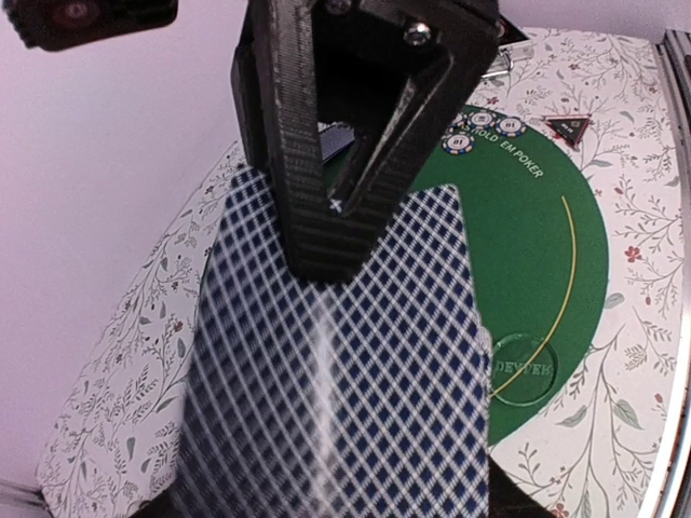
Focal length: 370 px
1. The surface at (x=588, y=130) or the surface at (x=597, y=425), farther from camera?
the surface at (x=588, y=130)
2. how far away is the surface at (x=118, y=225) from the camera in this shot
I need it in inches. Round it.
20 inches
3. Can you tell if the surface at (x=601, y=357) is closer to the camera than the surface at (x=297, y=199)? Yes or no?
no
